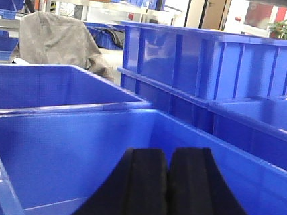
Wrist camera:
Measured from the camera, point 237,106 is 0.791 m away.
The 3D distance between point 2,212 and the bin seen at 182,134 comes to 0.345 m.
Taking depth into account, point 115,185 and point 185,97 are 0.722 m apart.
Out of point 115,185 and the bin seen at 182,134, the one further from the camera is the bin seen at 182,134.
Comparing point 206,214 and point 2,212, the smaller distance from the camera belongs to point 206,214.
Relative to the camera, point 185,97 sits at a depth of 0.810 m.
